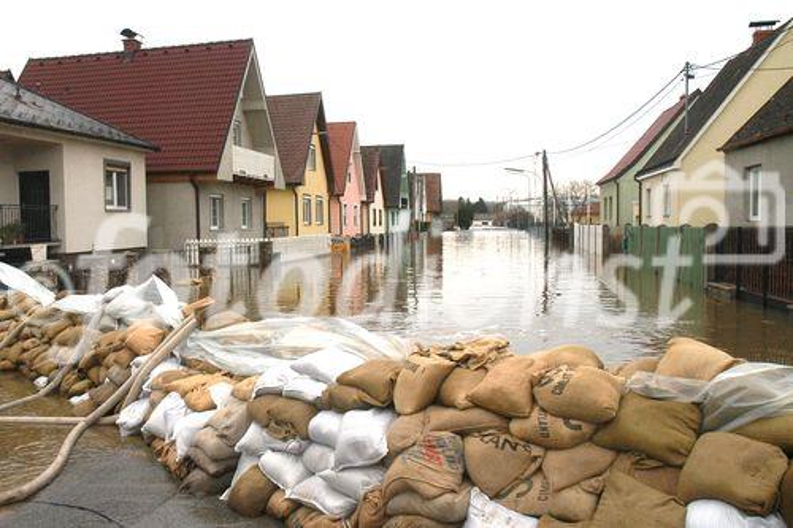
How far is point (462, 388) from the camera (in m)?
4.211
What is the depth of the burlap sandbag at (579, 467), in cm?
355.1
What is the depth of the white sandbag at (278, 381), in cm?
490.2
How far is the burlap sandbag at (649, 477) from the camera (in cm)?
338.7
